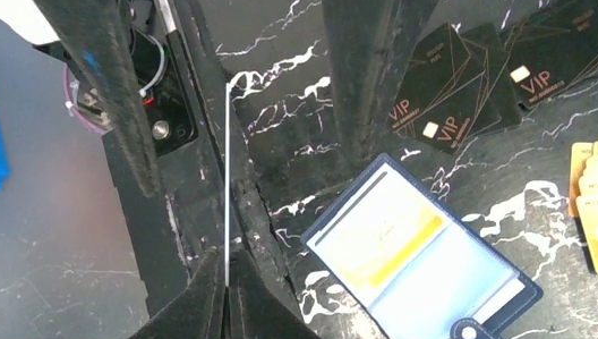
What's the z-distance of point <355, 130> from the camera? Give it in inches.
5.8 in.

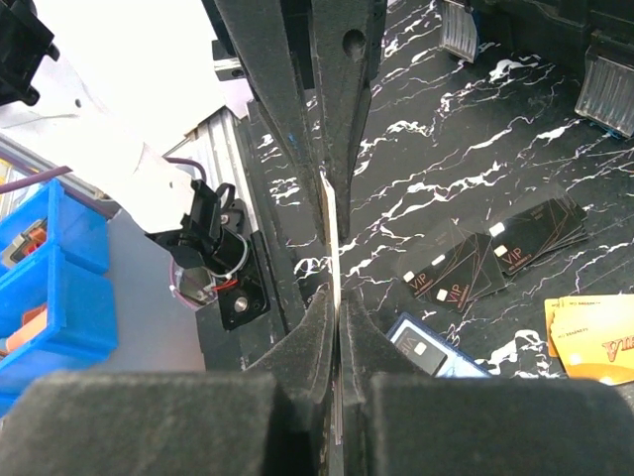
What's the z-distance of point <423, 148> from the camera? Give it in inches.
21.3 in.

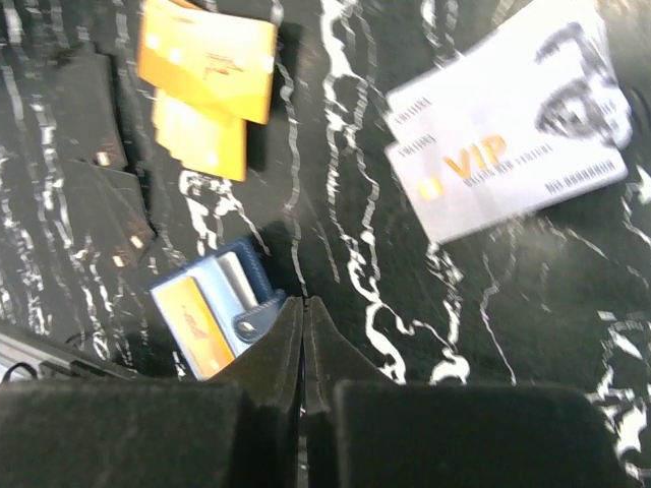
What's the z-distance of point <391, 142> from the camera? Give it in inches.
9.3 in.

